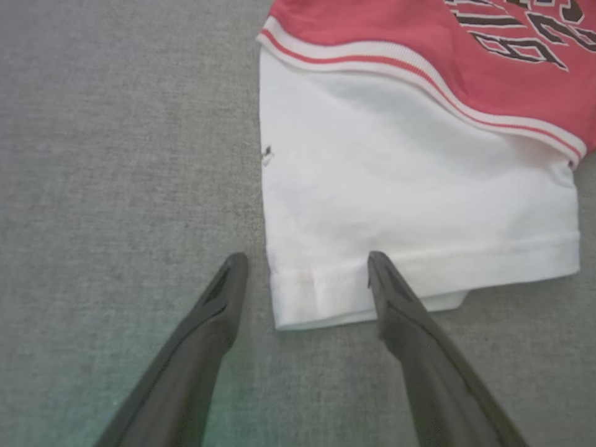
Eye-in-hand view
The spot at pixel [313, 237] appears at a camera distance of 108 mm.
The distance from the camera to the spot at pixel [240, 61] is 141 mm.
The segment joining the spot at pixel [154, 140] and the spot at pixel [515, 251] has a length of 142 mm.
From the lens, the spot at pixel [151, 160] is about 111 mm away.
